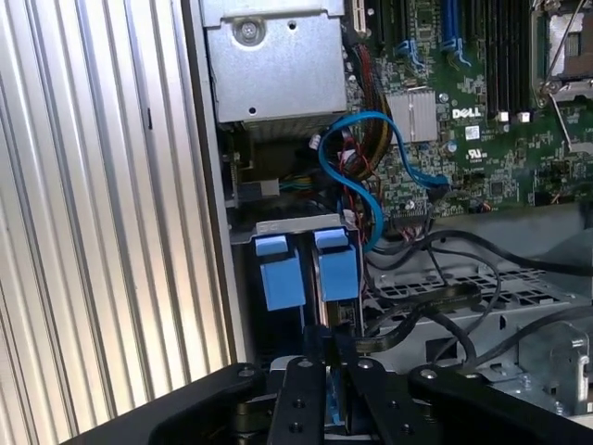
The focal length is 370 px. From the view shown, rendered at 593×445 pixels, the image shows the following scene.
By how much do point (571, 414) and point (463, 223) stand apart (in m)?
0.181

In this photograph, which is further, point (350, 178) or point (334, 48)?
point (350, 178)

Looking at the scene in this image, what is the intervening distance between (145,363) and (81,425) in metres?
0.082

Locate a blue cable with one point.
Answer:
[374,211]

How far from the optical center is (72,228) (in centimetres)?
31.5

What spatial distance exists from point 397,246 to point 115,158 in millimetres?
263

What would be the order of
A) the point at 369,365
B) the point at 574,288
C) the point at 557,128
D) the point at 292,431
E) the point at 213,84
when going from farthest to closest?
the point at 557,128
the point at 574,288
the point at 213,84
the point at 369,365
the point at 292,431

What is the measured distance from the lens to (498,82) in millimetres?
326

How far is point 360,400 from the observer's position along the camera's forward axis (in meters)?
0.091

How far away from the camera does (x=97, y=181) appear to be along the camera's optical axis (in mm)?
313

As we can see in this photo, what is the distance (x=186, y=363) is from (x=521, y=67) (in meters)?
0.407

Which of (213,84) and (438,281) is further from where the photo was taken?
(438,281)

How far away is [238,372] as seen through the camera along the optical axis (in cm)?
10.0

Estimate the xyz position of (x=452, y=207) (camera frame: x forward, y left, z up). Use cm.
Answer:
(34.3, -14.7, 1.9)

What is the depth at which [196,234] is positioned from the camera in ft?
1.078

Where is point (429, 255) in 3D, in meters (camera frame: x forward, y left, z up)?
(0.353, -0.129, -0.027)

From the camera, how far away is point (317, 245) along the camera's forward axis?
19.0cm

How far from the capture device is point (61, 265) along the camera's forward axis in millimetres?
317
